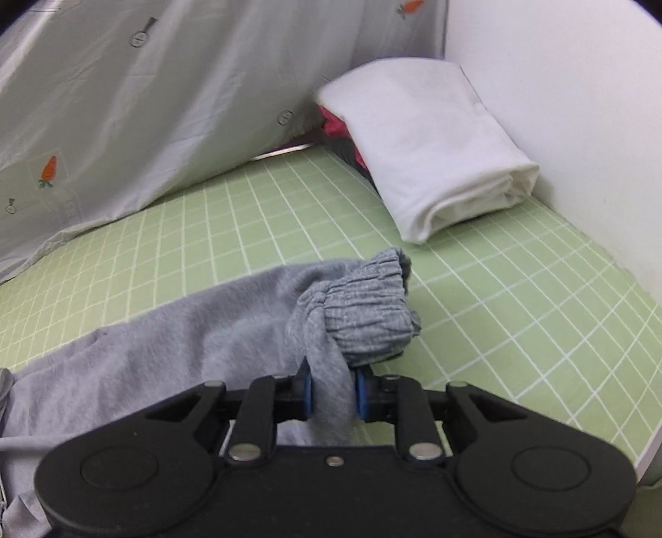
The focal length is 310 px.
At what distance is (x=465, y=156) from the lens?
0.311 metres

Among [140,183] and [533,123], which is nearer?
[533,123]

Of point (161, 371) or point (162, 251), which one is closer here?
point (161, 371)

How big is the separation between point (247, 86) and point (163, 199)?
0.789 ft

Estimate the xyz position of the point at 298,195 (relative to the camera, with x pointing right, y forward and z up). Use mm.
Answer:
(-55, 424, 129)

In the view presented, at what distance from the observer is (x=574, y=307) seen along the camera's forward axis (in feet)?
0.831

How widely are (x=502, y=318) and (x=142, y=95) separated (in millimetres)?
547

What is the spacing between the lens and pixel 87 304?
1.006 ft

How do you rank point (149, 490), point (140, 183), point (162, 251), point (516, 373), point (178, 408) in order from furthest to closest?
1. point (140, 183)
2. point (162, 251)
3. point (516, 373)
4. point (178, 408)
5. point (149, 490)

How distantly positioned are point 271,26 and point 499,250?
44.1 centimetres

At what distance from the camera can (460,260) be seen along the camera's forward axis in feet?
1.023

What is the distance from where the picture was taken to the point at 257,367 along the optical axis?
202mm

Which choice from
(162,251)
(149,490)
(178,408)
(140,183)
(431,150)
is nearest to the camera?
(149,490)

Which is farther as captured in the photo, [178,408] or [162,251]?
[162,251]

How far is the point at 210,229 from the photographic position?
38.5 cm

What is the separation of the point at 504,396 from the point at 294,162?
474 mm

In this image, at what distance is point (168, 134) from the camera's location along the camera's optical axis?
39.4 cm

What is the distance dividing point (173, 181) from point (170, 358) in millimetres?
344

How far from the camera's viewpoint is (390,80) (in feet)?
1.206

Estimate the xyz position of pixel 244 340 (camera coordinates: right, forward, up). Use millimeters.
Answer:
(-72, 231, -42)

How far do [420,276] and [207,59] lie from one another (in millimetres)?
422

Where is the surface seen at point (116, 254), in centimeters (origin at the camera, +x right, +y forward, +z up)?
(-32.8, 37.3, 4.8)

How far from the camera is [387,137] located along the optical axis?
324mm
